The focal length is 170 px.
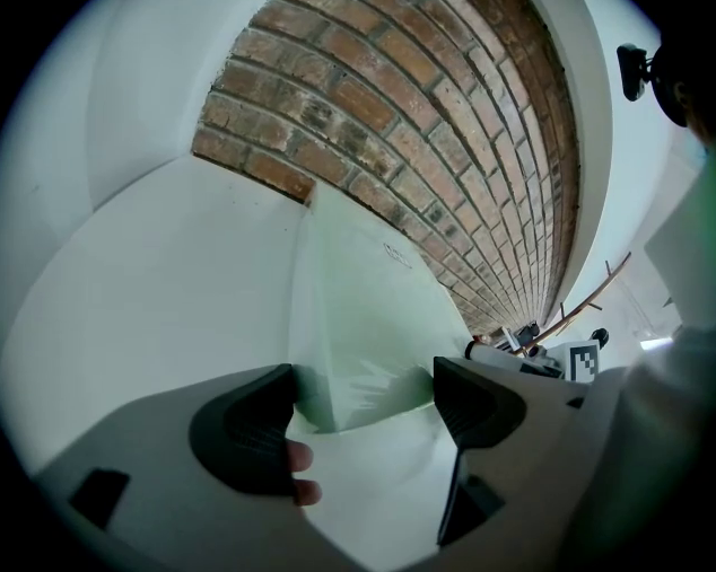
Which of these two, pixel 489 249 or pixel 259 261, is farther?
pixel 489 249

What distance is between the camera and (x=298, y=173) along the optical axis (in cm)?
25.5

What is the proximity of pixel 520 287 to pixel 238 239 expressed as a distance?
1.25m

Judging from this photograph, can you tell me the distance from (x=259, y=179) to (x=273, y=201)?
2.40 inches

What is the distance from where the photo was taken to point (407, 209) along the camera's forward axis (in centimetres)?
34.5

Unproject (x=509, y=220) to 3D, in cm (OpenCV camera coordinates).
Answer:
(47.1, -20.2, 40.5)

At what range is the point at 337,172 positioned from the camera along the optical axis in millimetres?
266

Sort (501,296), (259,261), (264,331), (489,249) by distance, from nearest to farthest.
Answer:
(264,331) < (259,261) < (489,249) < (501,296)

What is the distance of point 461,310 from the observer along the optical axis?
2.660 feet

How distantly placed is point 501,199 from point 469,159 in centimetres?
17.6

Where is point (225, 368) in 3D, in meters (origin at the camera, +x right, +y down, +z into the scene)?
(-0.097, 0.061, 0.100)

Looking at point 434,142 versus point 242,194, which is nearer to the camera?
point 242,194

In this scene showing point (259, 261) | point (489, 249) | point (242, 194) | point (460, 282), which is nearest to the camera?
point (259, 261)

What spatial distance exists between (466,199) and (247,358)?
491 mm

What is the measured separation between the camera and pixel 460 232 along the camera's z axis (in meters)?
0.42

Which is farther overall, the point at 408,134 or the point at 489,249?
the point at 489,249

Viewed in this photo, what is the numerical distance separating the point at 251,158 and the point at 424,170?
0.31 m

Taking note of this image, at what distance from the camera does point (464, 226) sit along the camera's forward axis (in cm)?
40.1

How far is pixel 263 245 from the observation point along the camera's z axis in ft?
0.61

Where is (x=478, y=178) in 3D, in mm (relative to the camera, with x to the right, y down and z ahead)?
(274, -244, 301)

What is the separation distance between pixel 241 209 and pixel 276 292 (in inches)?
5.25

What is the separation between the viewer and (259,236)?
18.8cm

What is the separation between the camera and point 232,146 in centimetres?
19.1
